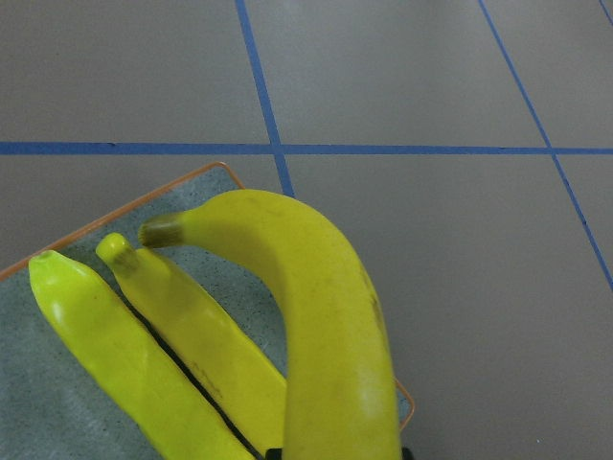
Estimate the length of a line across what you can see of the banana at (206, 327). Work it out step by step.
Physical span ≈ 3.4 cm
Edge pixels: (177, 353), (225, 312)
Apparent span = √((225 - 177)² + (353 - 312)²) = 63 px
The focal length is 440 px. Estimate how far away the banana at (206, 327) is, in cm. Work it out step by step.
Distance = focal length · physical span / apparent span = 440 · 3.4 / 63 = 23.7 cm
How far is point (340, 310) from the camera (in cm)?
11.4
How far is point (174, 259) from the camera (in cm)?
27.7
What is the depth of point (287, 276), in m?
0.125
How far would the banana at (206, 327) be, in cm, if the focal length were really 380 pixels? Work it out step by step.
Distance = focal length · physical span / apparent span = 380 · 3.4 / 63 = 20.5 cm
